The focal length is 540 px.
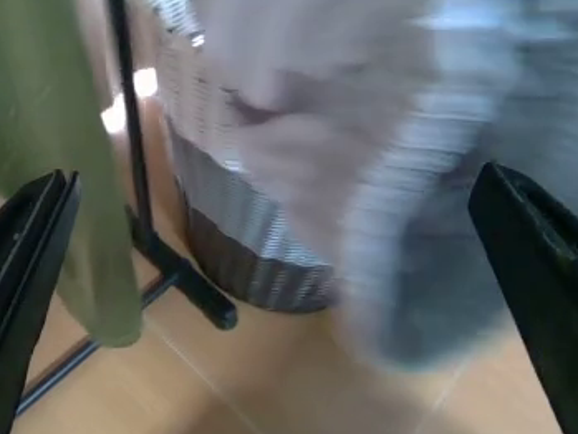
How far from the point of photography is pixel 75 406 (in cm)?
74.8

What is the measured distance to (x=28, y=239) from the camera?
0.130 meters

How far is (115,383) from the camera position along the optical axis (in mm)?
783

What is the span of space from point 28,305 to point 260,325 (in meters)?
0.766

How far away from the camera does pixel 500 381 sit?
0.888 meters

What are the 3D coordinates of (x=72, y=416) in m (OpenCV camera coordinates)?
(-0.308, 0.283, 0.739)

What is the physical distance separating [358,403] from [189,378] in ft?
0.845

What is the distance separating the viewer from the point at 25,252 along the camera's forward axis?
12.6cm

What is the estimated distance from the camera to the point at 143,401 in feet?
2.550

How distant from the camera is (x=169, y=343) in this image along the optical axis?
32.89 inches

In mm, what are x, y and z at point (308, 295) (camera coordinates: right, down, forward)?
(28, 121, 854)

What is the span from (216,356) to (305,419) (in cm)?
16.2

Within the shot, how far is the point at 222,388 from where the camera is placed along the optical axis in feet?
2.661

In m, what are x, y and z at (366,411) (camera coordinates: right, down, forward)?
(0.113, 0.291, 0.828)

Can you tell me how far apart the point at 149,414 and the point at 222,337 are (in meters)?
0.161

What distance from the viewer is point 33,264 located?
0.127 m
